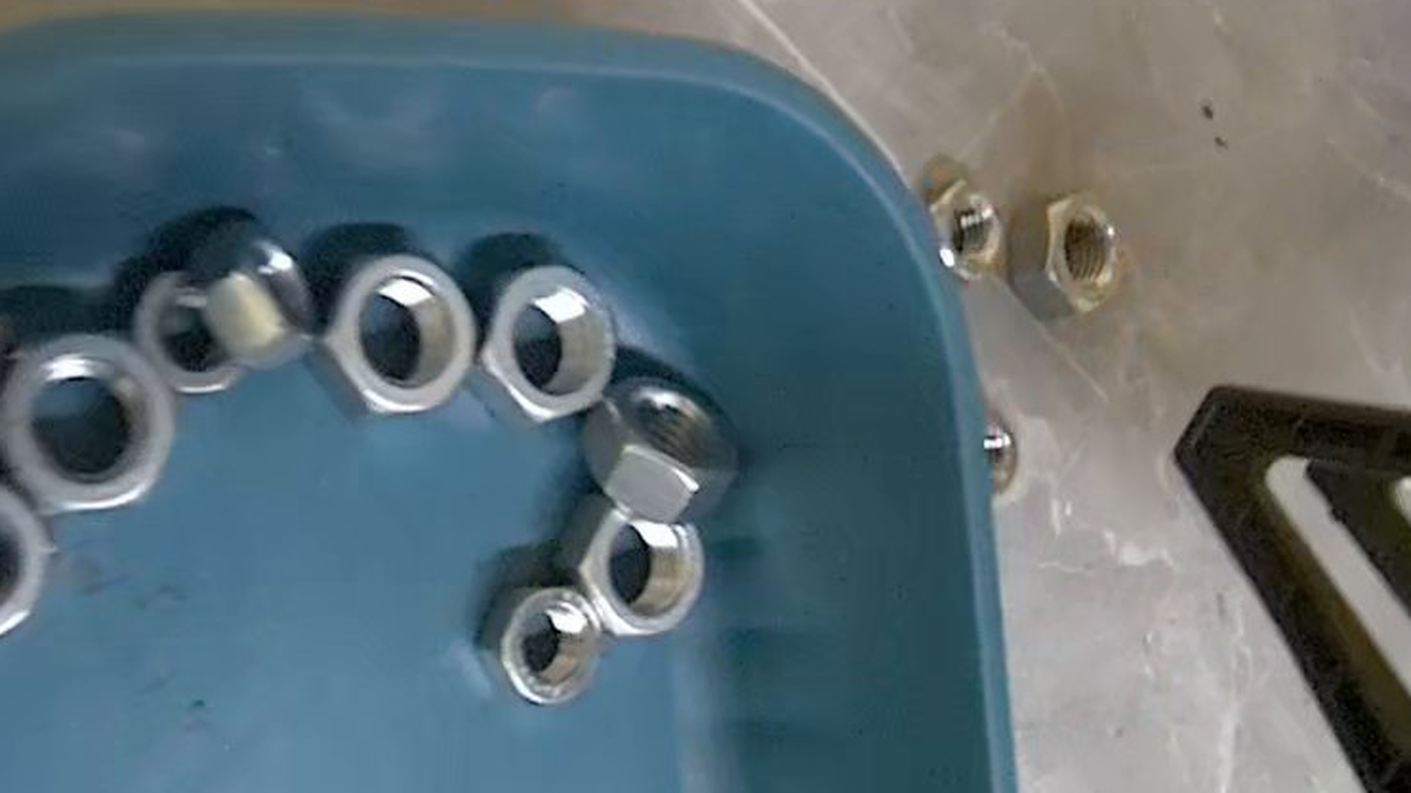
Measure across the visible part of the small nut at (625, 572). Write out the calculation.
Real size ~ 2.8 cm
Edges: (556, 549), (697, 596)
Apparent size = sqrt((697 - 556)**2 + (596 - 549)**2) = 149 px
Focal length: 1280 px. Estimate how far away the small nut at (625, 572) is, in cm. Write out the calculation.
Depth = focal length * real size / apparent size = 1280 * 2.8 / 149 = 24.1 cm
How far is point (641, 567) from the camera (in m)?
0.234
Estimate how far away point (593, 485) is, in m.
0.230
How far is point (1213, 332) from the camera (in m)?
0.320
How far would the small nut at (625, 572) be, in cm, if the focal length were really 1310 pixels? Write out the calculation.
Depth = focal length * real size / apparent size = 1310 * 2.8 / 149 = 24.6 cm
